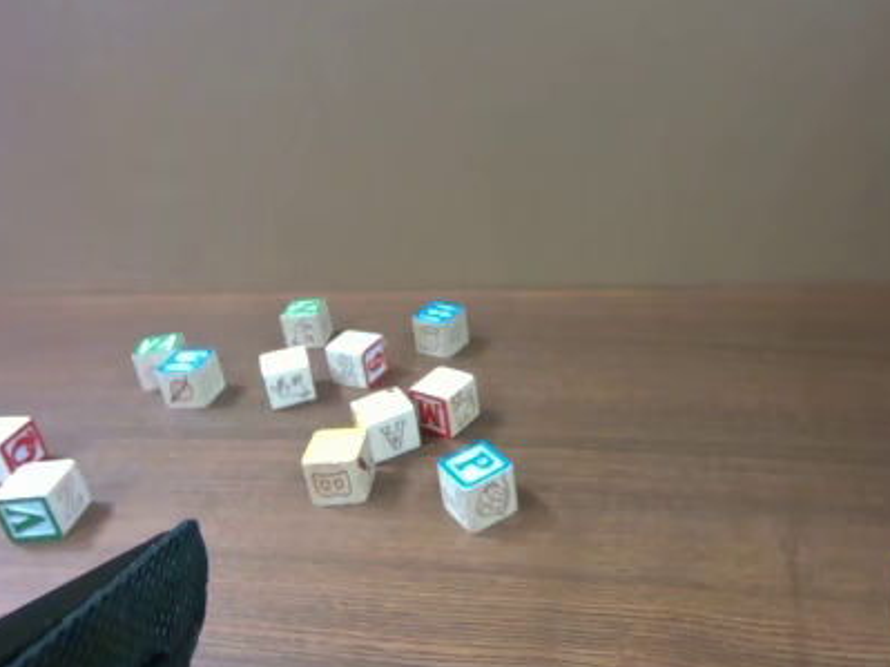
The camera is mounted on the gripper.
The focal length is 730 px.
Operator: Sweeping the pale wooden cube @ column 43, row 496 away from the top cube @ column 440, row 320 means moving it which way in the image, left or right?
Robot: Left.
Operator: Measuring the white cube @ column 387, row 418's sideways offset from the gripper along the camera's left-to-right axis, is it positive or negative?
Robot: Negative.
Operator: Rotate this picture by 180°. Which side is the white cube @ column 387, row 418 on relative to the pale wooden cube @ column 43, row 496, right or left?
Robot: Left.
